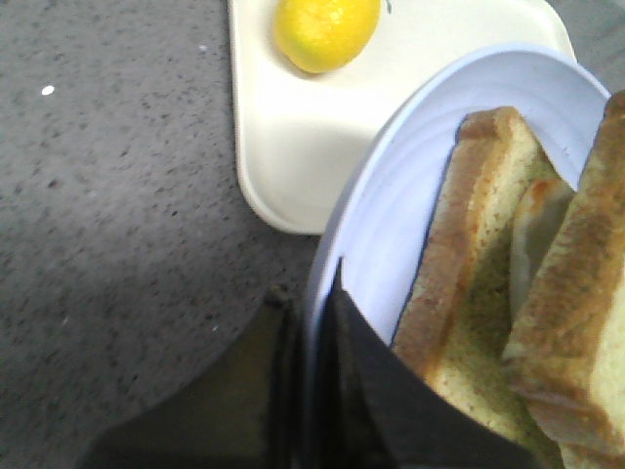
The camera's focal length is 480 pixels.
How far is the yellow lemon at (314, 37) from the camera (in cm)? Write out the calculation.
Real span: about 6.0 cm
Endpoints: (273, 37), (371, 37)
Apparent span = 371 - 273 = 98 px
Distance = focal length * real span / apparent span = 480 * 6.0 / 98 = 29.4 cm
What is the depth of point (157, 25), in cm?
26.5
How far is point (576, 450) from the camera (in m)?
0.138
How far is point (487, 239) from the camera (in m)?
0.165
